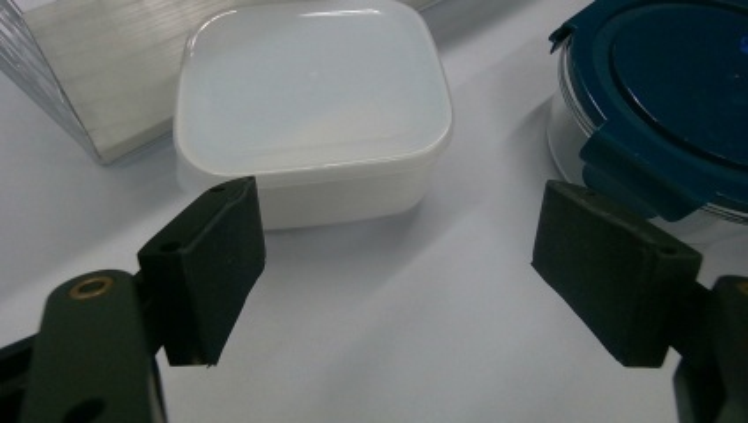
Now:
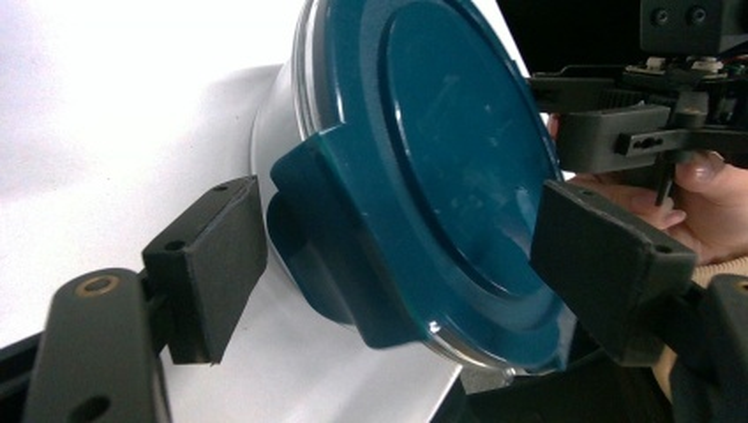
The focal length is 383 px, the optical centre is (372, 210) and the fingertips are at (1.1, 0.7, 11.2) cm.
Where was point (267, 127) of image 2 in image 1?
[557, 139]
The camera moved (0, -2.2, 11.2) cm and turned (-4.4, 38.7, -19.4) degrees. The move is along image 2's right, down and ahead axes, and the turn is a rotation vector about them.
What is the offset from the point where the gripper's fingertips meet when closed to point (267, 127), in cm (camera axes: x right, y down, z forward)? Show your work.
In image 1: (557, 139)
Lens distortion: small, but there's too little parallax to triangulate reliably
Depth ~ 13.6 cm
Right of the camera = (x - centre x) * depth / focal length = (267 - 372) * 13.6 / 383 = -3.7 cm
Down from the camera = (y - centre y) * depth / focal length = (127 - 210) * 13.6 / 383 = -2.9 cm
Offset = (right, down, depth) - fingertips = (-3.7, -2.9, 13.6) - (1.1, 0.7, 11.2) = (-4.8, -3.6, 2.4) cm
If I closed now, would that point be between the fingertips? no
